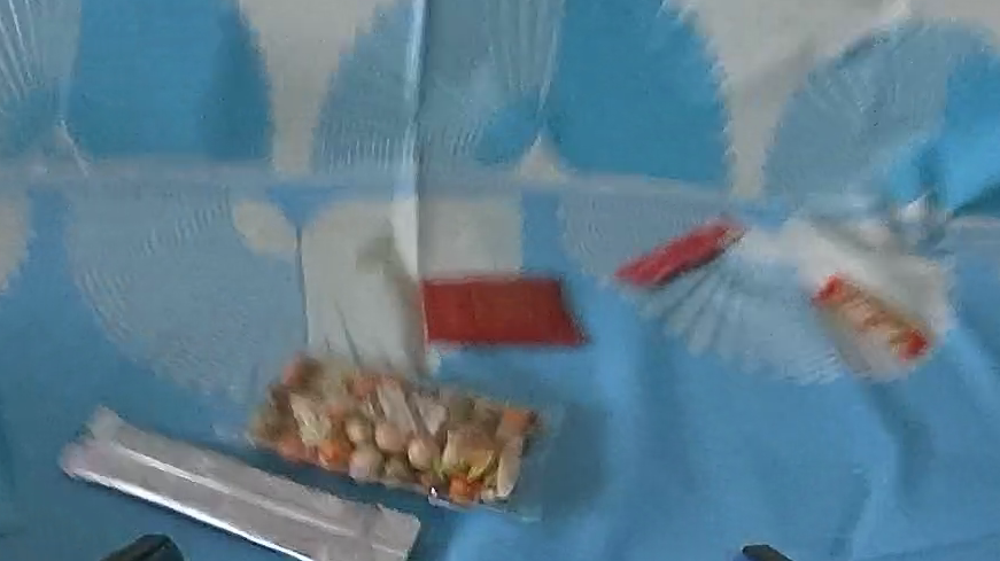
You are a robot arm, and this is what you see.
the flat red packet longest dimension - 81 mm.
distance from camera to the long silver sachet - 351 mm.
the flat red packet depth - 460 mm.
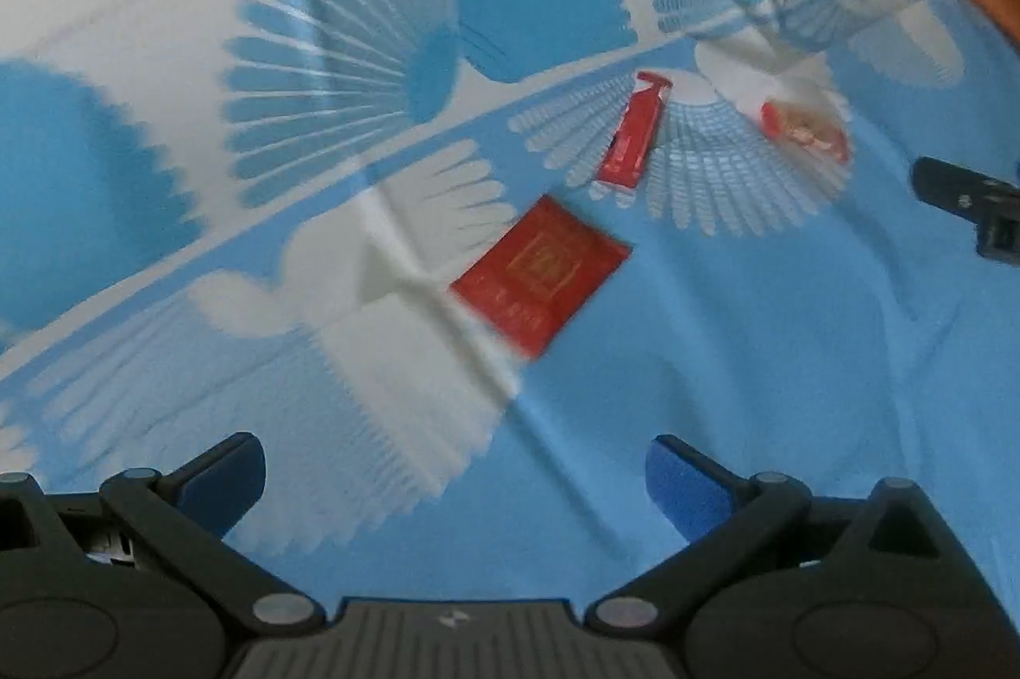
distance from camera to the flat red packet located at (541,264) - 295 mm.
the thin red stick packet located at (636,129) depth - 335 mm.
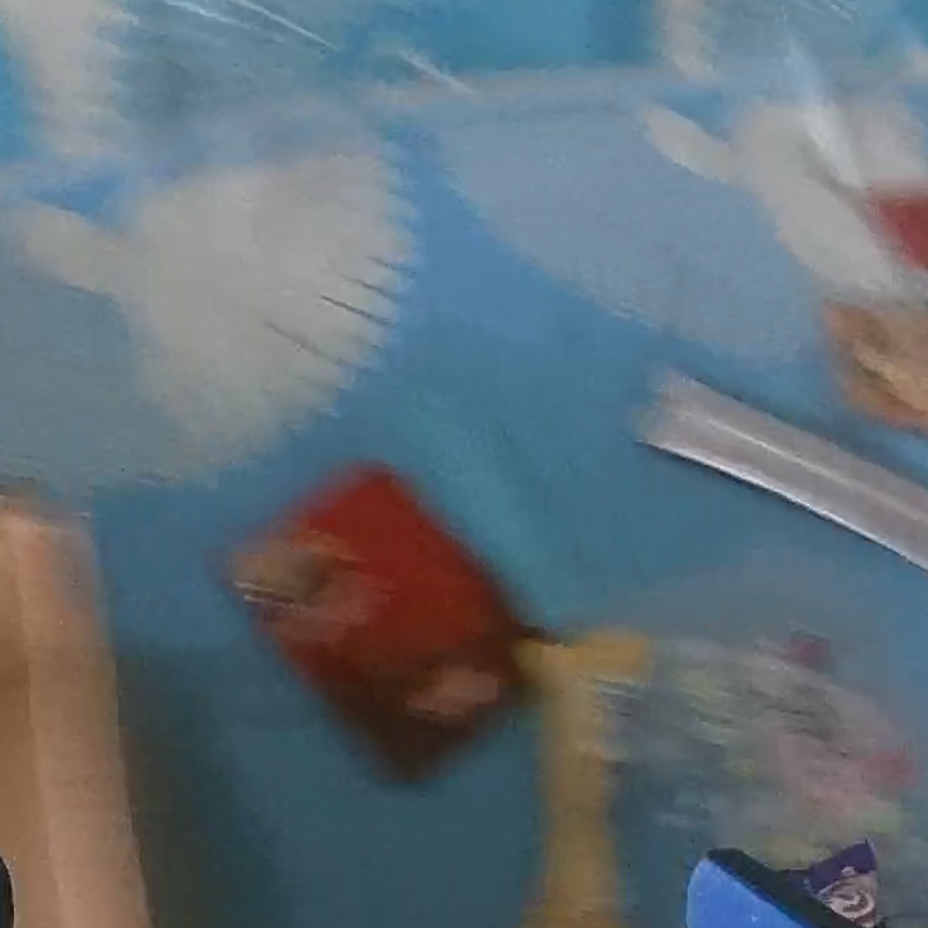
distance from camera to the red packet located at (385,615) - 374 mm.
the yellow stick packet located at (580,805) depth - 339 mm.
